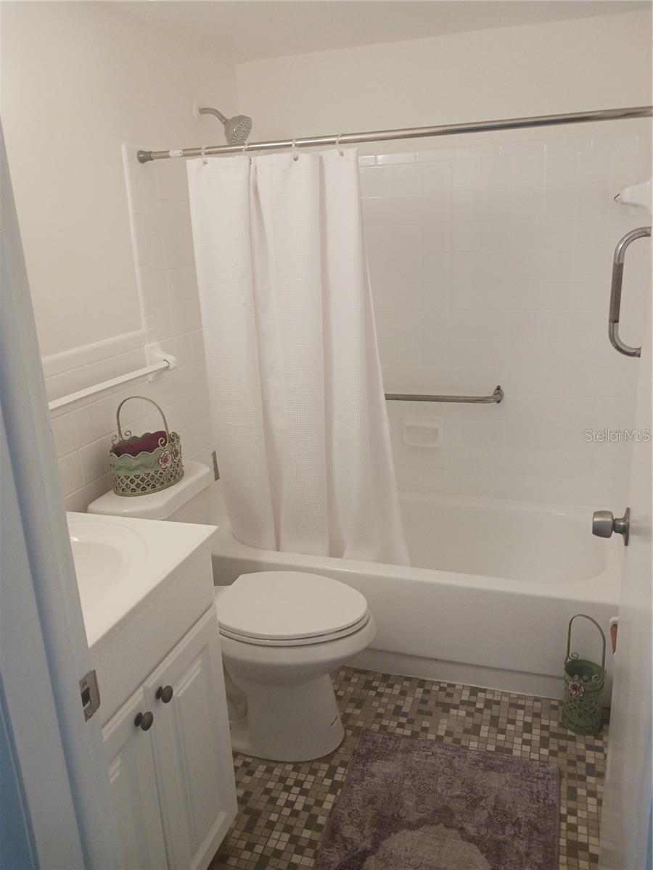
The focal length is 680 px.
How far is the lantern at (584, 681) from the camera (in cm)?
205.1
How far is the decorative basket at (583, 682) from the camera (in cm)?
205.1
